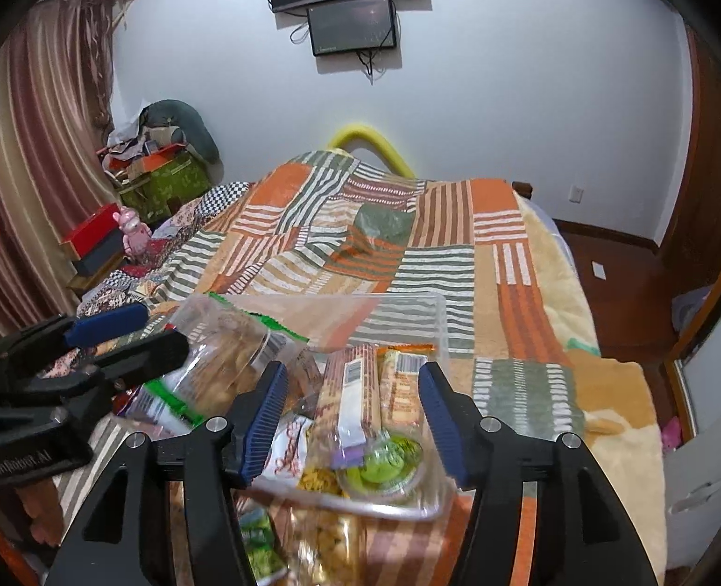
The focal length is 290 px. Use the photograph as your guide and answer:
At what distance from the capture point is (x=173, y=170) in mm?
1282

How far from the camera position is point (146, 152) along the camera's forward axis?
1.191m

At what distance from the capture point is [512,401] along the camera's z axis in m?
0.198

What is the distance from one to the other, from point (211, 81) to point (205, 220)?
102.4cm

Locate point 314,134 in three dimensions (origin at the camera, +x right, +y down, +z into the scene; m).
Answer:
(-0.242, -0.857, 1.381)

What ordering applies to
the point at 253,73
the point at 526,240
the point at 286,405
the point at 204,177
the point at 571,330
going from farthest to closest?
1. the point at 204,177
2. the point at 253,73
3. the point at 526,240
4. the point at 571,330
5. the point at 286,405

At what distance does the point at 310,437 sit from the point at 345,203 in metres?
0.488

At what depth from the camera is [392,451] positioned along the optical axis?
0.152 m

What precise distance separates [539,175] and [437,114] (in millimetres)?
656

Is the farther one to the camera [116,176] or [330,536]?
[116,176]

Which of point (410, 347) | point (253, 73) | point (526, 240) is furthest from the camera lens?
point (253, 73)

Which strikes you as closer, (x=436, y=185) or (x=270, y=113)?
(x=436, y=185)

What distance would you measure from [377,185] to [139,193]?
1.430 m

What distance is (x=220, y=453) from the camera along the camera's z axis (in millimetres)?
64

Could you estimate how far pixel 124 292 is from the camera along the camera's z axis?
2.109 ft

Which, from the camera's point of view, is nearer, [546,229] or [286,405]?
[286,405]

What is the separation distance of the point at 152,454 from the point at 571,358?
0.318m

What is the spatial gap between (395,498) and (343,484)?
0.034m

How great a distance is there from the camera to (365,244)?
516mm

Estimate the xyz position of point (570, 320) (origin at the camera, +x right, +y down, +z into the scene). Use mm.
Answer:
(314, 39, 346)

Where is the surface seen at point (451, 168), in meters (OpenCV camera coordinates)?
(0.488, -0.666, 1.390)

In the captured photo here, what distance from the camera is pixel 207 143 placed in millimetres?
1378

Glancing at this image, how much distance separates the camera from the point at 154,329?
0.327 metres
